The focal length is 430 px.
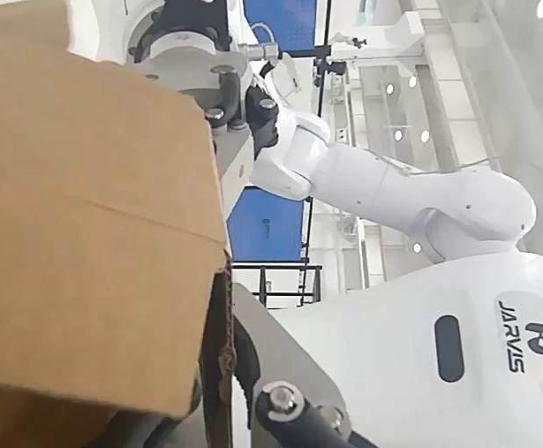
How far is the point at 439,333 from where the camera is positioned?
42.8cm

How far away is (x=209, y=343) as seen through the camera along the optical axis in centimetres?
10.4

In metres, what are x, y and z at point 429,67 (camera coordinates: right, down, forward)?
(2.092, -2.059, 6.150)

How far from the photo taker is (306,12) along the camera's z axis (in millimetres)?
3315

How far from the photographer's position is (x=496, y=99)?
215.13 inches

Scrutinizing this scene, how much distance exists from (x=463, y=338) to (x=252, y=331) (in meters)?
0.367

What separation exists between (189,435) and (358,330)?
417 mm

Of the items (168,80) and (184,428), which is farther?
(168,80)

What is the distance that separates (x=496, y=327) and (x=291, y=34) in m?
3.414

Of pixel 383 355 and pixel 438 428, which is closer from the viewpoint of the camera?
pixel 438 428

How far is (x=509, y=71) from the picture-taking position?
529.1 cm

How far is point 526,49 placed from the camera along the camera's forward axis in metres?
5.230

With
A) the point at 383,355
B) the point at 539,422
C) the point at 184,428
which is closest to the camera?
the point at 184,428

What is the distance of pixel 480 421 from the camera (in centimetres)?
36.4

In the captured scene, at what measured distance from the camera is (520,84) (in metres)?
5.118

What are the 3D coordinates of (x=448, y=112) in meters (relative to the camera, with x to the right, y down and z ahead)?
(2.173, -1.357, 5.664)

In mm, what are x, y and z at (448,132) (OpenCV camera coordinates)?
(2160, -1094, 5573)

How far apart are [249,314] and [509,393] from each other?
0.349 m

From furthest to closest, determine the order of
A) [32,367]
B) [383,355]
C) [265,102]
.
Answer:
[383,355] > [265,102] > [32,367]

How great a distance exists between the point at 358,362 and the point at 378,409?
5.3 cm

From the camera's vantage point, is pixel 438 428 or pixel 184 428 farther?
pixel 438 428

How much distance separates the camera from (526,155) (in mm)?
5018

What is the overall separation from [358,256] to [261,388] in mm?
5449
